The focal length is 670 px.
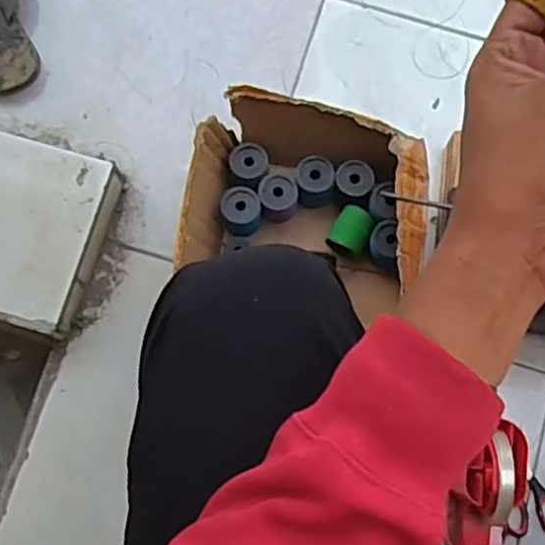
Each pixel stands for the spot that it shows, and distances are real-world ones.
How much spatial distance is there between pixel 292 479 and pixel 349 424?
0.117ft

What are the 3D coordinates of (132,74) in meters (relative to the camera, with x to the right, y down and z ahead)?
(-0.175, -0.247, 0.876)

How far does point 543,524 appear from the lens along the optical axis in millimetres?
726

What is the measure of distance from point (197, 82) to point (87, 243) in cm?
25.4

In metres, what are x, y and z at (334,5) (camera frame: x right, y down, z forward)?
(0.081, -0.347, 0.905)

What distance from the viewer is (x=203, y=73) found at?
2.885 feet

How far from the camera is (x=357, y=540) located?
0.294m

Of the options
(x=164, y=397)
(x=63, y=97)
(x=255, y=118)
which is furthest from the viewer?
(x=63, y=97)

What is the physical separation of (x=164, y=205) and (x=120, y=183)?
5.7 cm

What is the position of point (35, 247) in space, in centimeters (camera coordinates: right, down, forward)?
(-26.7, -2.7, 77.5)

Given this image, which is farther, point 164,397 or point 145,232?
point 145,232

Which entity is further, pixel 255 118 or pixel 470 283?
pixel 255 118

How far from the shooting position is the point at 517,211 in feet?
0.951

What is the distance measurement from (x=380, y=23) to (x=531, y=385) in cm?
49.7

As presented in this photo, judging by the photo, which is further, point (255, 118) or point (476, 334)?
point (255, 118)

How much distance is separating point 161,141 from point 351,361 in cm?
60.5

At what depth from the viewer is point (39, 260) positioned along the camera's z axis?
77.0 cm

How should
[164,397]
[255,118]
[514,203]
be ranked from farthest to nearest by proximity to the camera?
[255,118] → [164,397] → [514,203]

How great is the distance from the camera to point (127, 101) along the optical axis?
86.7 centimetres

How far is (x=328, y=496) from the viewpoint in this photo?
284mm

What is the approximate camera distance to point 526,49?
31.9 centimetres

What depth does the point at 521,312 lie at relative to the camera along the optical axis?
1.023 feet

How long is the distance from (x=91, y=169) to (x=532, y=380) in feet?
1.864
